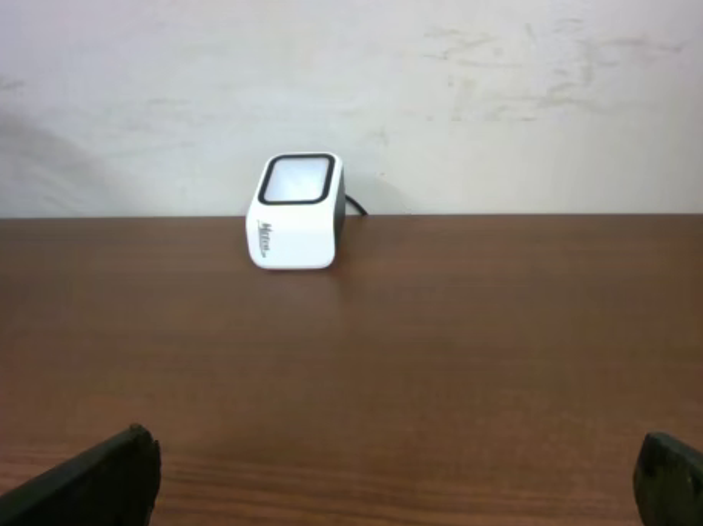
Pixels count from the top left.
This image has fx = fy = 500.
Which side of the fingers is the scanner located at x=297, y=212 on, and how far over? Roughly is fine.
Left: 0.10 m.
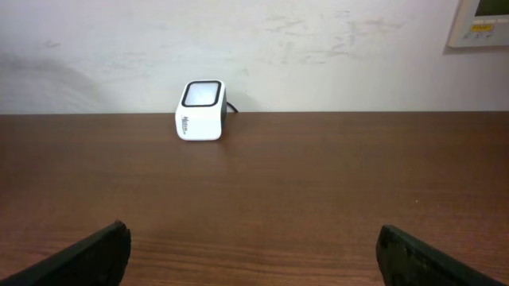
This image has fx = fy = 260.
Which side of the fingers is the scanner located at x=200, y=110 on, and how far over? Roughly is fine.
Left: 0.10 m.
